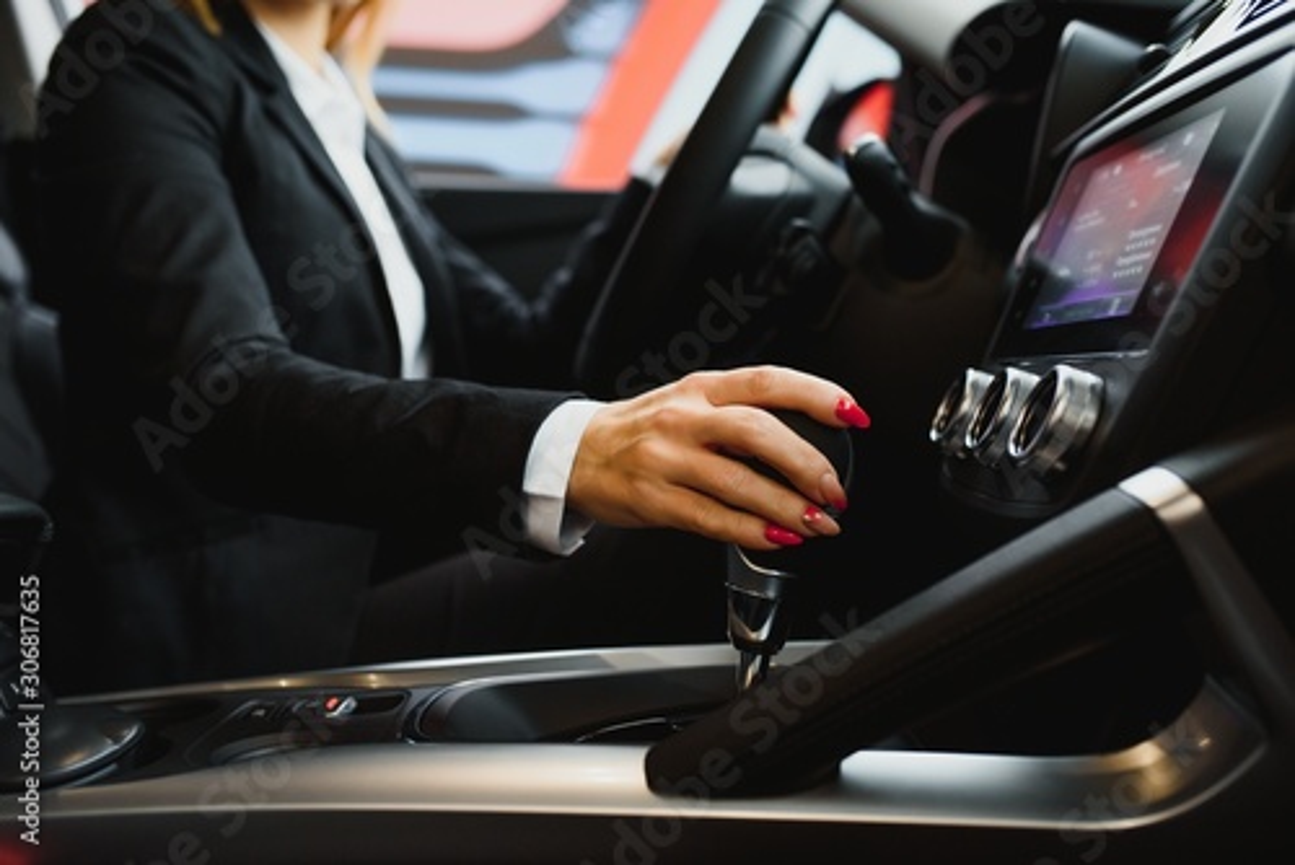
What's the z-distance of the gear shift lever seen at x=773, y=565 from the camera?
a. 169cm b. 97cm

b.

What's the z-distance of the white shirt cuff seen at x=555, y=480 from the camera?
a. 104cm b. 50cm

a.

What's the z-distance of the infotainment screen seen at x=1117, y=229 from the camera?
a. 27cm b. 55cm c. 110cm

c.

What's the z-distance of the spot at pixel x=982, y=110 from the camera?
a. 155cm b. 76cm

a.

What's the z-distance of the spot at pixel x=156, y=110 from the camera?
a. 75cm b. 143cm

b.

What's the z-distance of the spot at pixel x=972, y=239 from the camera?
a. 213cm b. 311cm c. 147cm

c.

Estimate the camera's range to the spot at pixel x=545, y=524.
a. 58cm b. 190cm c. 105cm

c.

